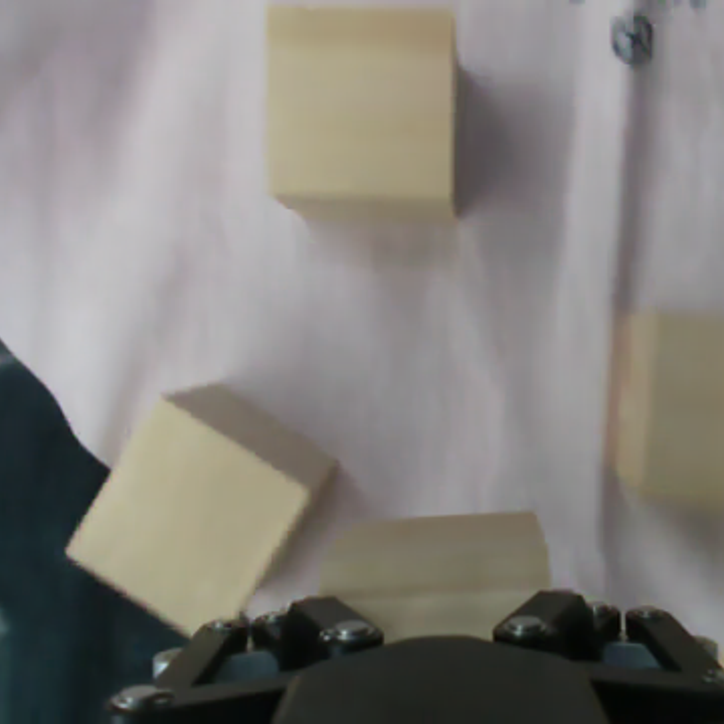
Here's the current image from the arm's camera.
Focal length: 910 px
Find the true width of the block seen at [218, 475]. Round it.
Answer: ~6 cm.
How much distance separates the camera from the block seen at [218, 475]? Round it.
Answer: ~29 cm.
